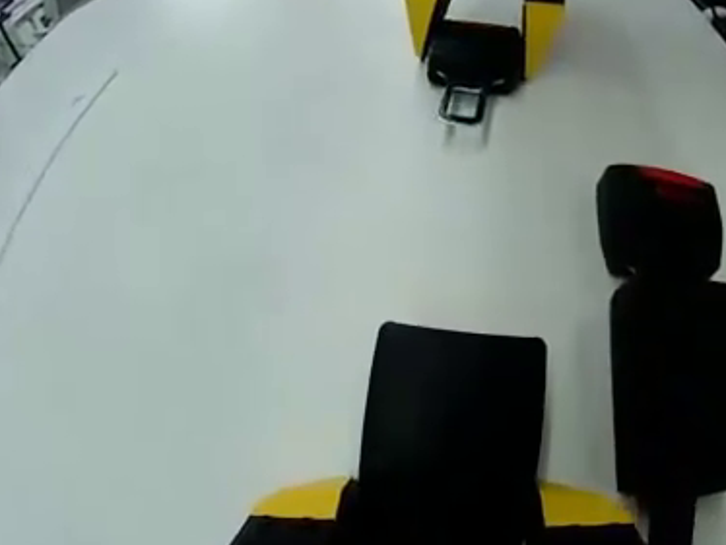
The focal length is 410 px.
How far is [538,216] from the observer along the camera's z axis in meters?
0.162

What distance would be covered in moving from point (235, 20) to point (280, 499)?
352mm

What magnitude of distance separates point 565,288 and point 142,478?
188mm

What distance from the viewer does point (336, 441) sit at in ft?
0.440

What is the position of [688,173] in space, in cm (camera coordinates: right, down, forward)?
(16.6, -5.5, 16.2)

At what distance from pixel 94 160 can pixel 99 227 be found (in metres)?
0.073

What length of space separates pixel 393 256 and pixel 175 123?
0.176 metres

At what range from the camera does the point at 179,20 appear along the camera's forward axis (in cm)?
32.9

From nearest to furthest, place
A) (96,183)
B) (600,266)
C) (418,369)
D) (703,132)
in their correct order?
(418,369)
(600,266)
(703,132)
(96,183)

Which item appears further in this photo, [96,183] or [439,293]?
[96,183]

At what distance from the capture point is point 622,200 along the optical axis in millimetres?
130

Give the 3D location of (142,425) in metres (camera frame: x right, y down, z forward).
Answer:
(-0.095, 0.061, 0.147)

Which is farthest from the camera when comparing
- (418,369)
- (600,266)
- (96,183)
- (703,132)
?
(96,183)

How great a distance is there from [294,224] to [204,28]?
25.8cm

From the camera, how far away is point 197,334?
0.162 meters

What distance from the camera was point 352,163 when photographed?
19.0 cm

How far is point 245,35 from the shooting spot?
27.6 centimetres

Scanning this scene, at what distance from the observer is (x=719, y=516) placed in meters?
0.090

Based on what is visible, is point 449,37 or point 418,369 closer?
point 418,369

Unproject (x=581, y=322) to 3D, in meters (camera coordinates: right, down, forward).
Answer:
(0.081, 0.019, 0.138)

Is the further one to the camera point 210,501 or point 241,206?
point 241,206

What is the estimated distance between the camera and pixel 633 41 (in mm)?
222

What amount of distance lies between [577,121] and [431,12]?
100 mm
